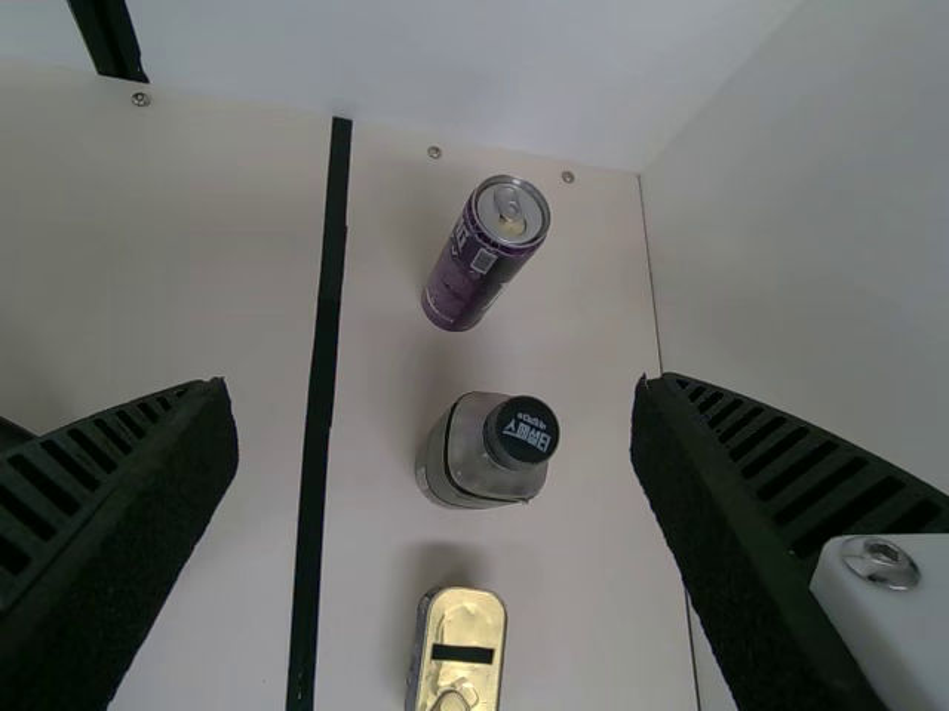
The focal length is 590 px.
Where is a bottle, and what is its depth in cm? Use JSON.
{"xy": [485, 452], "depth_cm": 33.1}
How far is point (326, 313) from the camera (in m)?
0.480
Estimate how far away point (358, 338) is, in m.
0.481
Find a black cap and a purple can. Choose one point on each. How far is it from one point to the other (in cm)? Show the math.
Black cap: at (522, 428), depth ~ 31.8 cm
Purple can: at (501, 225), depth ~ 37.7 cm
Difference across the image ~ 12.4 cm
Depth difference = 37.7 - 31.8 = 5.9 cm
Total distance = sqrt(difference across the image**2 + depth difference**2) = sqrt(12.4**2 + 5.9**2) = 13.7 cm
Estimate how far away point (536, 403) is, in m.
0.326
